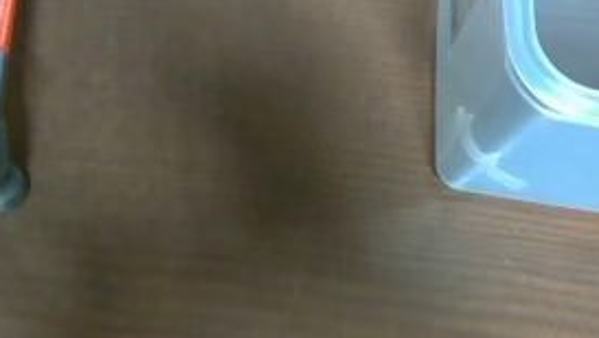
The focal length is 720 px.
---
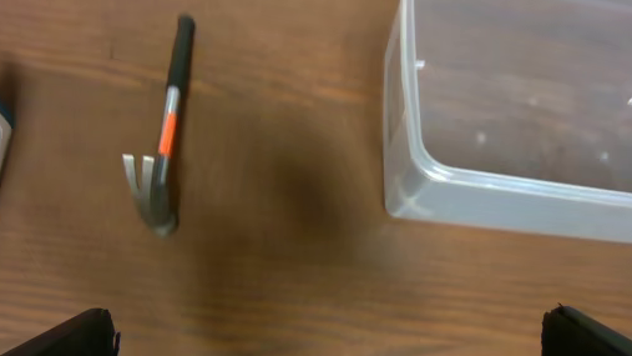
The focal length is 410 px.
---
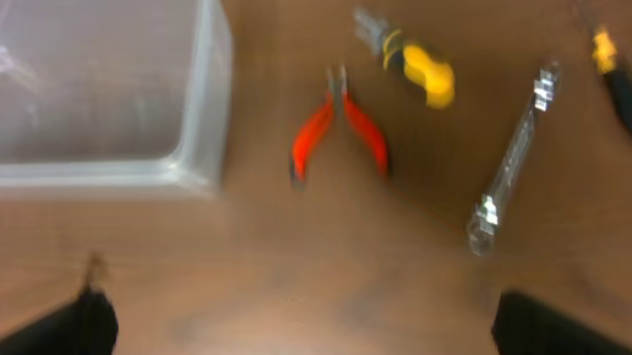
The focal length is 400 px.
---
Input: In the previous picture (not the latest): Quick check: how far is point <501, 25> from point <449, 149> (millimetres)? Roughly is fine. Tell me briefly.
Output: About 110 mm apart.
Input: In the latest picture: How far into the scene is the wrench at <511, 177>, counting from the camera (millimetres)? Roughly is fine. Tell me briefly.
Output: Estimated at 325 mm.
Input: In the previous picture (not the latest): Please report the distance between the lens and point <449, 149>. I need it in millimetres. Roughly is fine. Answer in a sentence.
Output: That's 332 mm.
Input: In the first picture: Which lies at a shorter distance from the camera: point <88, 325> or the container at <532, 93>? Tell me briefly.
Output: Going with the container at <532, 93>.
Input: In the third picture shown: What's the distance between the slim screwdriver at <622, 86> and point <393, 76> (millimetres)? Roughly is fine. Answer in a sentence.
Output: The distance is about 186 mm.
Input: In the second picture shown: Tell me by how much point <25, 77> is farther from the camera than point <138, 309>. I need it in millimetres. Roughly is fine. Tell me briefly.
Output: Approximately 60 mm.
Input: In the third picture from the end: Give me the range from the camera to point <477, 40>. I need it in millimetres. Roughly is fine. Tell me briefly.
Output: Somewhere near 226 mm.
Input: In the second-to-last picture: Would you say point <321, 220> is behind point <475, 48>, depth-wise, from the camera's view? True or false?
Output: False.
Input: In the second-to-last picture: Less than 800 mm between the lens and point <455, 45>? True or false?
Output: True.
